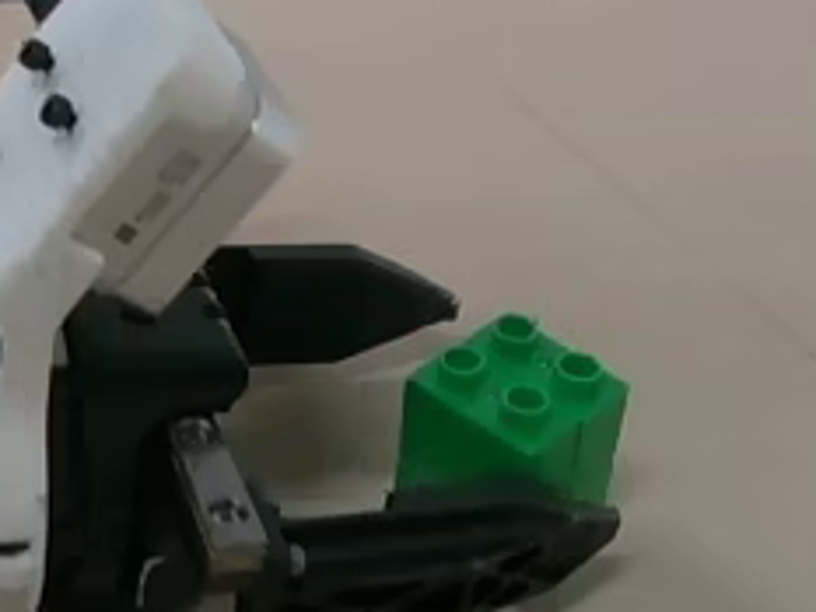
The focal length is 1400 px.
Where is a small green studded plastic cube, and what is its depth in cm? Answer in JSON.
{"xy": [513, 403], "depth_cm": 24.7}
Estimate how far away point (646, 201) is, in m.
0.38
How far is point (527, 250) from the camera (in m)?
0.36
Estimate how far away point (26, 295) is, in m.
0.20
